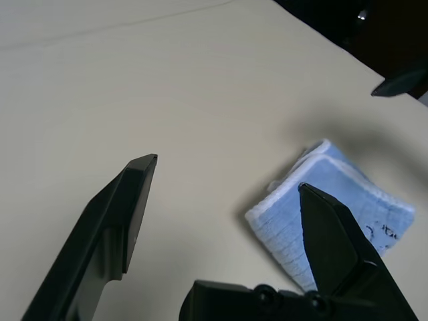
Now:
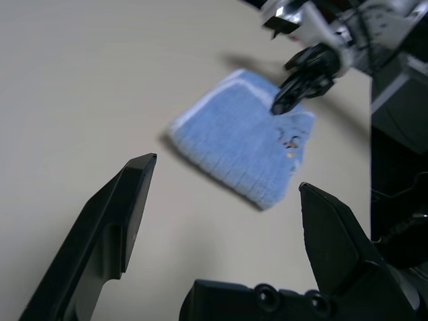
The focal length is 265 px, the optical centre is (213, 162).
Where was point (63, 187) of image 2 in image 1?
[160, 260]
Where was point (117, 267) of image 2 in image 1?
on the gripper
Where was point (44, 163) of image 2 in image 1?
[145, 232]
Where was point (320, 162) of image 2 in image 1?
[418, 254]
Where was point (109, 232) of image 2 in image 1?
on the gripper
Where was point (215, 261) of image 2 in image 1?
out of view
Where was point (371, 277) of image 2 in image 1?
on the gripper
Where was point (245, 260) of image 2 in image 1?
out of view
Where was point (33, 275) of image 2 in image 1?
out of view
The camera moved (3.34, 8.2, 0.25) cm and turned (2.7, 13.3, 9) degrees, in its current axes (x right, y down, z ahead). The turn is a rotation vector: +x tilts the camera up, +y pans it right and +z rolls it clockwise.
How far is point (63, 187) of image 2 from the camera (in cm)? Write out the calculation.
Same point in image 1: (160, 260)
Lens distortion: small
Corrected for the turn = (160, 260) rotated by (-2.7, -13.3, -9) degrees = (109, 295)
Disparity in y = 295 − 187 = 108 px
Pixels from centre = 295 − 162 = 133 px
Depth = (focal length × move down − pixels from centre × move ahead) ÷ disparity = (265 × 8.2 − 133 × 0.25) ÷ 108 = (2173 − 33.25) ÷ 108 = 2139.75 ÷ 108 = 19.8 cm
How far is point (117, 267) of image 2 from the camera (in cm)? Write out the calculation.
Same point in image 1: it moves with the camera, so can't triangulate
Depth ≈ 8.4 cm
